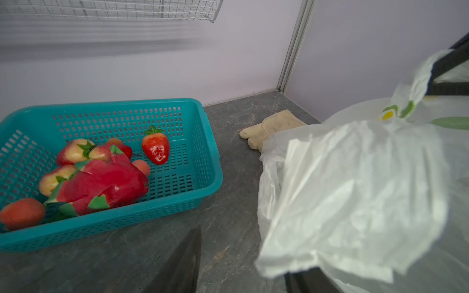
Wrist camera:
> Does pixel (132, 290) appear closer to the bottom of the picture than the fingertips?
yes
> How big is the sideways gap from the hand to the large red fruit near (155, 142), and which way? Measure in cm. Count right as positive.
-18.5
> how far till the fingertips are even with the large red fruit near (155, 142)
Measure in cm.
28.4
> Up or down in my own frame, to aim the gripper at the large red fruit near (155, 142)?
down
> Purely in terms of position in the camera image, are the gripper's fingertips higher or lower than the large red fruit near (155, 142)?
lower
